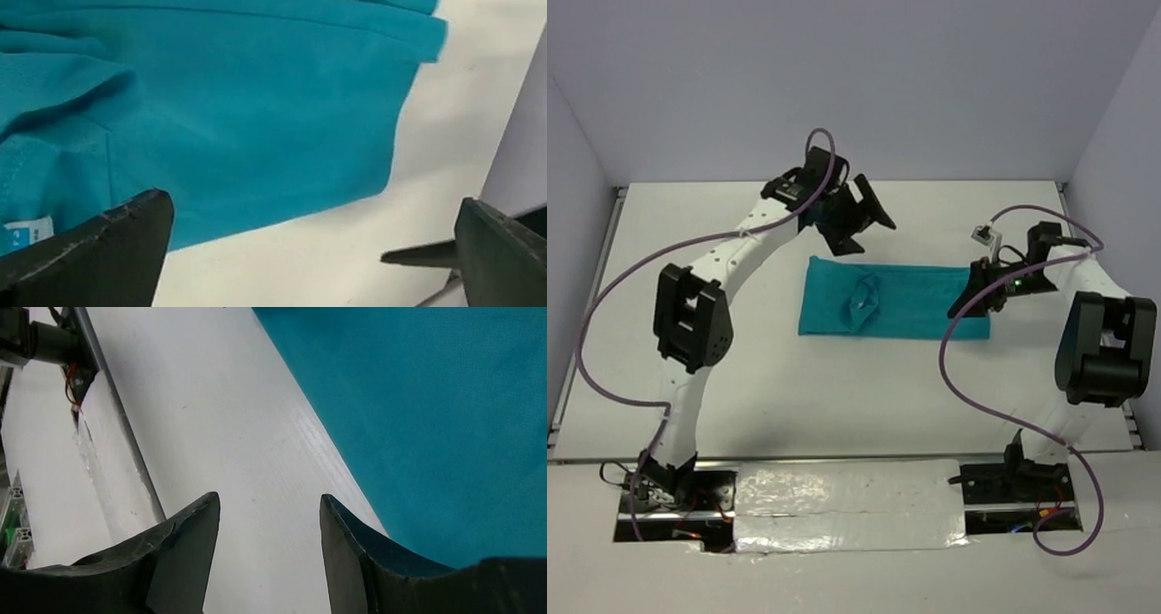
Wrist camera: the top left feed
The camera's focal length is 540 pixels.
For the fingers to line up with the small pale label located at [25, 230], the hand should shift 12.6 cm to the left.
